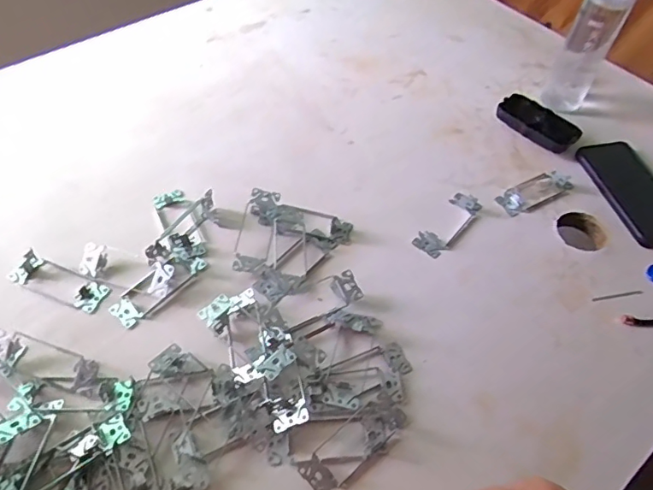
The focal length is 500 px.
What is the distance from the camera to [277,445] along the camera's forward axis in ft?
1.39

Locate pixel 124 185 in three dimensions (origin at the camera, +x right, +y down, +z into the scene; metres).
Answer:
(-0.241, -0.070, 0.601)

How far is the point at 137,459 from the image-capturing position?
1.353 feet

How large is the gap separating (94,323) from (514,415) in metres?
0.41

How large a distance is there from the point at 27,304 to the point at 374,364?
1.167 feet

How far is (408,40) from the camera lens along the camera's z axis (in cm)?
79.1

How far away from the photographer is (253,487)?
0.41 meters

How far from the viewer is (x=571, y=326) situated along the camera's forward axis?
0.50m

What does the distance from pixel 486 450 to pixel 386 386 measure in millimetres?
102

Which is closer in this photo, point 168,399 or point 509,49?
point 168,399

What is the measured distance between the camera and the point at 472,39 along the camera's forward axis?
0.79m

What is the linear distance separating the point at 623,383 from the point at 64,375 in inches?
20.65

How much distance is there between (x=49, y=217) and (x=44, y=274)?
0.242ft

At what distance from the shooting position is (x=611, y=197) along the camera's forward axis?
601mm

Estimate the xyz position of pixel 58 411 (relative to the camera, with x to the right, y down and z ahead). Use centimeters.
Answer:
(-23.7, 14.8, 43.3)

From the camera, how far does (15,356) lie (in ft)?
1.53

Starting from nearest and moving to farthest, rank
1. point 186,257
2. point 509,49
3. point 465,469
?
point 465,469 → point 186,257 → point 509,49

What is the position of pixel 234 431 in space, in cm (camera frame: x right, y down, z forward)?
(-7.9, 16.1, 42.1)

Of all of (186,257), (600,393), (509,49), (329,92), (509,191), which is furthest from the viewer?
(509,49)

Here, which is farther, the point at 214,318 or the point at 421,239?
the point at 421,239

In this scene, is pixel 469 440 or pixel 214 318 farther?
pixel 214 318

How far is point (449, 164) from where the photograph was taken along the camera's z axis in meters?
0.64

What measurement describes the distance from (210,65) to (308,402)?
54.1 centimetres
